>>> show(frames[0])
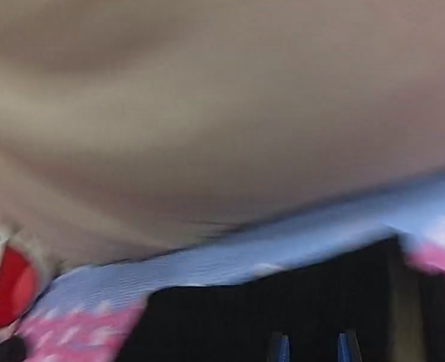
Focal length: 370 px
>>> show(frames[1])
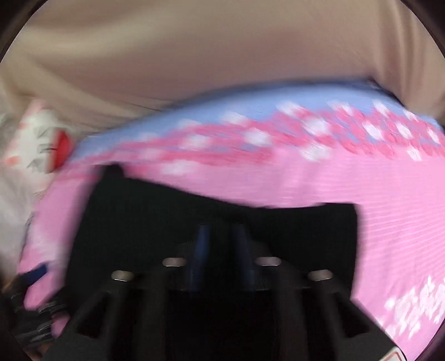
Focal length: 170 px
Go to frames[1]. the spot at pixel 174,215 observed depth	16 centimetres
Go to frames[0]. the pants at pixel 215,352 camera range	25 centimetres
